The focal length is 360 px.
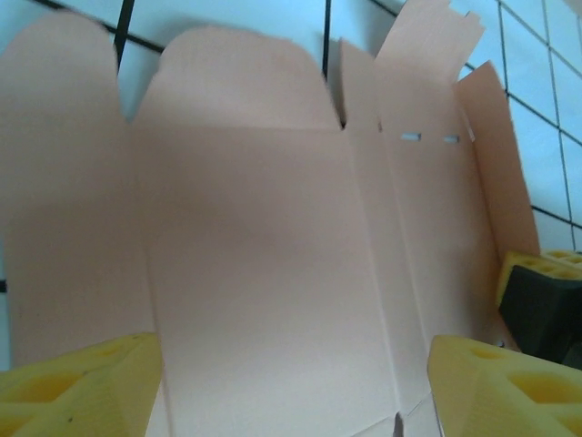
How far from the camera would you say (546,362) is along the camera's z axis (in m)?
0.07

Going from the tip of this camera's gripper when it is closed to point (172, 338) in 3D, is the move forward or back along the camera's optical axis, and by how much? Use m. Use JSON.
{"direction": "forward", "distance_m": 0.038}

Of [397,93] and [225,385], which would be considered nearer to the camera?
[225,385]

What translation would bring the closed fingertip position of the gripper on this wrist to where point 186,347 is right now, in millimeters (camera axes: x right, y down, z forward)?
(-40, 13, 40)

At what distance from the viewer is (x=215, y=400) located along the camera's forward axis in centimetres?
13.5

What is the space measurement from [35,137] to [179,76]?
0.06 m

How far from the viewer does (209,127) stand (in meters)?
0.15

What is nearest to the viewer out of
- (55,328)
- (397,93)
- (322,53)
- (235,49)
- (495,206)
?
(55,328)

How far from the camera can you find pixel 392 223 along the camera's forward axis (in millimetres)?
206

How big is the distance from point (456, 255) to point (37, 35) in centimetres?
24.1

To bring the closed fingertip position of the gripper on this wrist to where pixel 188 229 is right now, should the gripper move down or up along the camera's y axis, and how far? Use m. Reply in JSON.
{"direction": "up", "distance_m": 0.031}

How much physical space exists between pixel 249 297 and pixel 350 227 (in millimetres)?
67

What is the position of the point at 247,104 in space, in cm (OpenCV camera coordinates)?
(-1.9, -5.4, 16.7)

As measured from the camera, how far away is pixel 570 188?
1.165ft

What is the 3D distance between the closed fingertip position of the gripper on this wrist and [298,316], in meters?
0.07

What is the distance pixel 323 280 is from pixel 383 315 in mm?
43

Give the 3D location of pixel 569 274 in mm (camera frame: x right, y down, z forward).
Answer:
(155, 30, 197)

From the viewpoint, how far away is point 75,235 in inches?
4.74

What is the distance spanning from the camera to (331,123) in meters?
0.19

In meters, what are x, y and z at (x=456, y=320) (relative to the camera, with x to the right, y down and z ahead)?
(0.103, 0.062, 0.221)

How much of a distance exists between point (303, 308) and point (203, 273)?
0.163ft

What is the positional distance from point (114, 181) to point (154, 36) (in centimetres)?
6.5

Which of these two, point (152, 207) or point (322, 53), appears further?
point (322, 53)

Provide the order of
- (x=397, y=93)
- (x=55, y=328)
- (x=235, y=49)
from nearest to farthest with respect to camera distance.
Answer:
(x=55, y=328) < (x=235, y=49) < (x=397, y=93)

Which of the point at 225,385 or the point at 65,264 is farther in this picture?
the point at 225,385

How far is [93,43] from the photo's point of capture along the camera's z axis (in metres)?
0.14

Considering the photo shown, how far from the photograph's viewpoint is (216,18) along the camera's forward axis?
166 mm
